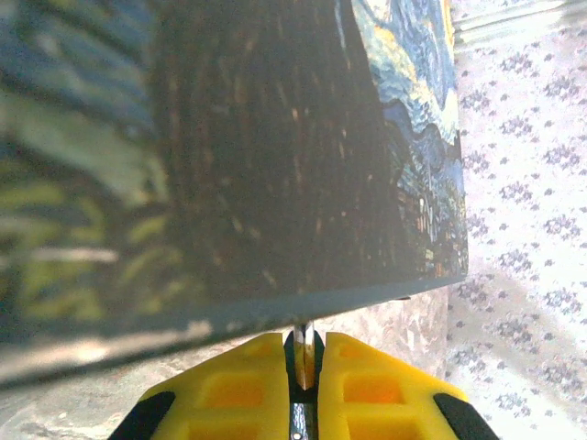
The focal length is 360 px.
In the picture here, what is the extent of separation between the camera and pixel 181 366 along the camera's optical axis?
0.428 ft

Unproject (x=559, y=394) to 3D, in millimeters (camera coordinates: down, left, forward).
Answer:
(259, -398, 529)

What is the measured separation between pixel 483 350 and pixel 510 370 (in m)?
0.045

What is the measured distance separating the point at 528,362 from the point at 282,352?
2.077ft

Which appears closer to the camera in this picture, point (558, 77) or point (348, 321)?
point (348, 321)

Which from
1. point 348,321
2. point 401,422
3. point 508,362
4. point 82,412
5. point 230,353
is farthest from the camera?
point 508,362

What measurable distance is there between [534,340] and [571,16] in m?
0.518

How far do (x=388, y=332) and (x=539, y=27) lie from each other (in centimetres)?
59.8

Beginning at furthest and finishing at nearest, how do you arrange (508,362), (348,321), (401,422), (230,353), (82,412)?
(508,362)
(348,321)
(82,412)
(230,353)
(401,422)

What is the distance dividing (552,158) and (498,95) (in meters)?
0.142

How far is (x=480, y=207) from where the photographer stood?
24.40 inches

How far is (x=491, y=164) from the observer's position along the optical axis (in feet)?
2.031

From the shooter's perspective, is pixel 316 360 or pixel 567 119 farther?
pixel 567 119

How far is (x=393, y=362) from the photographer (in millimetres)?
74

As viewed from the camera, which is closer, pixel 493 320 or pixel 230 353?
pixel 230 353

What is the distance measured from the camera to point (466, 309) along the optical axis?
2.006 ft

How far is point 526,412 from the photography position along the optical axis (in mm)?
546

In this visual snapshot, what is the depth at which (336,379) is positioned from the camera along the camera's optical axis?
0.225 feet

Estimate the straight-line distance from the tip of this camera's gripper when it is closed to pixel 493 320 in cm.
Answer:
61.0

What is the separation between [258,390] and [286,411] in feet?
0.037

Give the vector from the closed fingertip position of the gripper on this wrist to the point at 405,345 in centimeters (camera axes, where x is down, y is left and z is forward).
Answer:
(10.0, -12.1, 29.1)

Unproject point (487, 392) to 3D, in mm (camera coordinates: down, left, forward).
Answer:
(280, -318, 577)

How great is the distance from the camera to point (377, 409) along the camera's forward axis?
0.059 metres

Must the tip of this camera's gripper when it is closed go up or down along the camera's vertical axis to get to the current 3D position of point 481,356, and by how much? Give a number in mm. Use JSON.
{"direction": "down", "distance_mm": 190}

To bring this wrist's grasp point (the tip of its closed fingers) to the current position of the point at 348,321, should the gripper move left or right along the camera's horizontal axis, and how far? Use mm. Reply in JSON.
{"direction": "right", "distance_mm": 39}

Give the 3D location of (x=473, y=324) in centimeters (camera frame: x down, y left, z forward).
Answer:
(17.5, -30.8, 60.3)

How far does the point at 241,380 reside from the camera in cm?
7.1
